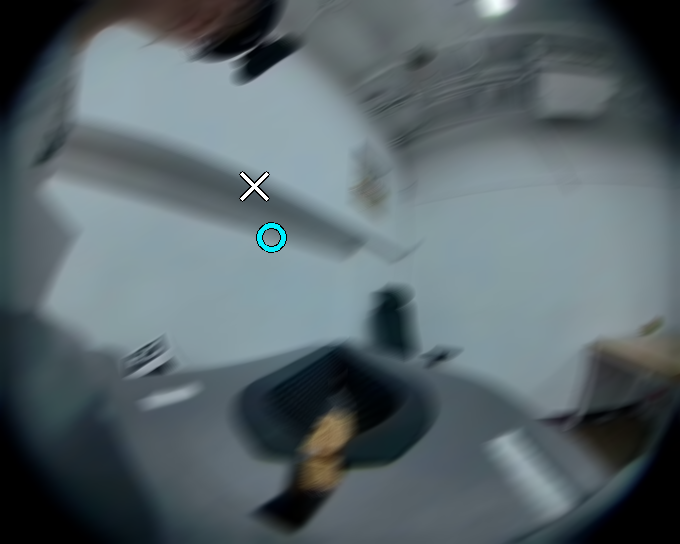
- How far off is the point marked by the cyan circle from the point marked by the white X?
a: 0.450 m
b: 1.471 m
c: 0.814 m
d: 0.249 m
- d: 0.249 m
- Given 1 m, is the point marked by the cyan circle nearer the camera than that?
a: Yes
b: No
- a: Yes
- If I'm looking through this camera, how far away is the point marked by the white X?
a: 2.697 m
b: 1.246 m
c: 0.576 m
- c: 0.576 m
